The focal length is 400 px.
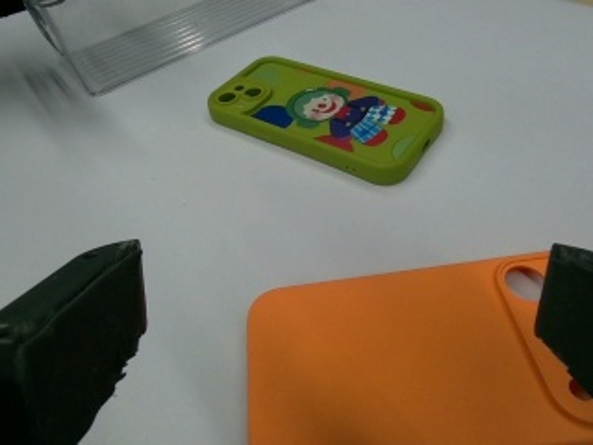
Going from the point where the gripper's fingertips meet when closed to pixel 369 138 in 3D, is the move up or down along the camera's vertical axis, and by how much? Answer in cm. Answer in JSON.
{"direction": "up", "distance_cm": 5.7}

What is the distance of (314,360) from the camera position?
0.521ft

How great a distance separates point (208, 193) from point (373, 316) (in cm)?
12.5

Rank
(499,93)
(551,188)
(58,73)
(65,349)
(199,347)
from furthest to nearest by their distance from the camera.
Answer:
(58,73), (499,93), (551,188), (199,347), (65,349)

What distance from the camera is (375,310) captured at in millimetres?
170

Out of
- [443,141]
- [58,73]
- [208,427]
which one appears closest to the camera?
[208,427]

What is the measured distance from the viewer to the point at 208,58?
1.149 ft

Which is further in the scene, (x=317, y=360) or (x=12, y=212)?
(x=12, y=212)

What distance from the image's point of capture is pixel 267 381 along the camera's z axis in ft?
0.512

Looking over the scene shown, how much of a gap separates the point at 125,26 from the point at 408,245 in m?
0.375

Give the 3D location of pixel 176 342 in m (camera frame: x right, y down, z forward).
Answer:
(-0.054, 0.054, 0.182)

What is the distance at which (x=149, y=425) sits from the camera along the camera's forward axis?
16.0cm

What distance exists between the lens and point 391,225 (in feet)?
0.688

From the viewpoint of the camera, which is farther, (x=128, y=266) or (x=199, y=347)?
(x=199, y=347)

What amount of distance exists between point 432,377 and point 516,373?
0.030 m

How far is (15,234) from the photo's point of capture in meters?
0.239

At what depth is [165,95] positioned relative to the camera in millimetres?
319

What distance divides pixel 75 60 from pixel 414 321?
14.15 inches

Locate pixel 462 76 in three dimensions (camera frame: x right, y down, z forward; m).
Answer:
(0.120, -0.105, 0.290)

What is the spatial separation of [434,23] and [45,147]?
0.330 m

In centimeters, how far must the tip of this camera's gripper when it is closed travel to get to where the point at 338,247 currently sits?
9.4

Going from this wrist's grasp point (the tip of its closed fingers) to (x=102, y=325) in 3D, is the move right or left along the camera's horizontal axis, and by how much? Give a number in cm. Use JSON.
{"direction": "left", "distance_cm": 4.4}

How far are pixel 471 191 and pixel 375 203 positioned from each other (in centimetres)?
5.3

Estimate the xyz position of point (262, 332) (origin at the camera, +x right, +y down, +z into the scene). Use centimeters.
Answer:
(-1.4, 4.6, 16.9)

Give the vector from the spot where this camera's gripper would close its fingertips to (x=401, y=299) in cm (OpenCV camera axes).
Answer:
(3.5, 2.6, 5.9)

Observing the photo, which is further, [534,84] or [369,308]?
[534,84]

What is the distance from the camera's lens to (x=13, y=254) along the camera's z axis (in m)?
0.229
